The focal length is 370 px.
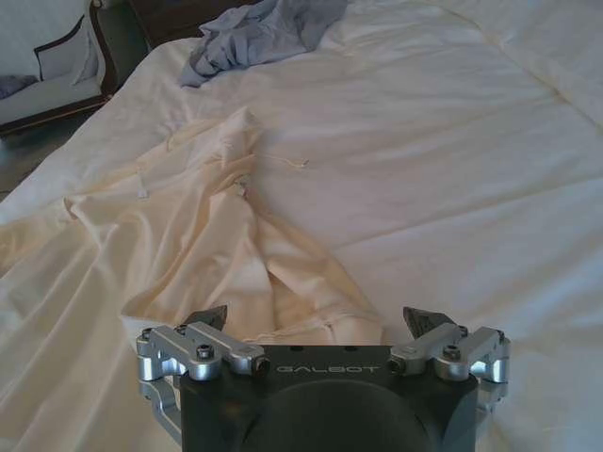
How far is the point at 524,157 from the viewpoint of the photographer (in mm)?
434

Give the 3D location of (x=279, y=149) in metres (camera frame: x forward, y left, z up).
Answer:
(0.630, 0.031, 0.136)

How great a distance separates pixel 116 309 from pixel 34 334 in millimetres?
92

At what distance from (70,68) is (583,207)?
401.2 cm

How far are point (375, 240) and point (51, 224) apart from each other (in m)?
0.52

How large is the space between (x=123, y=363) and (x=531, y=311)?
0.35 metres

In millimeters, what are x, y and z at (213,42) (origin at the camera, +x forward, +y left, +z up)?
(1074, 246, 545)

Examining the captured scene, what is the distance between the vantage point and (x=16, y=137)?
12.013ft

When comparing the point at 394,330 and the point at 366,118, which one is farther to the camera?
the point at 366,118

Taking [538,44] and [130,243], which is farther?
[538,44]

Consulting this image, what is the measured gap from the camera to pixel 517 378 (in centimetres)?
27.0

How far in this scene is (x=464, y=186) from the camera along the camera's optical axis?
1.401 feet

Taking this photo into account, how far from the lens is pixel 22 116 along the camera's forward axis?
117.48 inches

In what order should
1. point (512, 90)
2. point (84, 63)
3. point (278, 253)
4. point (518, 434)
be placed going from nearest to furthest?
point (518, 434), point (278, 253), point (512, 90), point (84, 63)

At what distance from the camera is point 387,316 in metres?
0.34

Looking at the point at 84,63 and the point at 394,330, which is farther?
the point at 84,63

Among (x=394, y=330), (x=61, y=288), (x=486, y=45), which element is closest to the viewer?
(x=394, y=330)

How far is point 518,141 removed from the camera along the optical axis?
1.499ft

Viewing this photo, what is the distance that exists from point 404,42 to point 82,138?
80.6cm

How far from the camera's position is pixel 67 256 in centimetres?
52.2

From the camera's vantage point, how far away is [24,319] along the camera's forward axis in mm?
440

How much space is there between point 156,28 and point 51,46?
3.910ft

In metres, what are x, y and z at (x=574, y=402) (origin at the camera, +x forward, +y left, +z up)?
(0.250, -0.188, -0.118)
